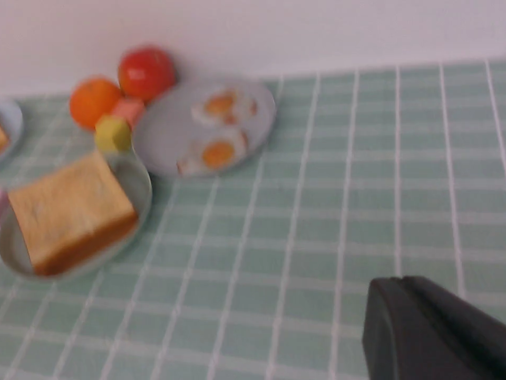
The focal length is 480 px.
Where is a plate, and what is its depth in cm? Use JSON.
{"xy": [203, 128], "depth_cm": 61.1}
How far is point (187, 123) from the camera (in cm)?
63.0
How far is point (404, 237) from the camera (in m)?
0.436
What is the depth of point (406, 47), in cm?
58.4
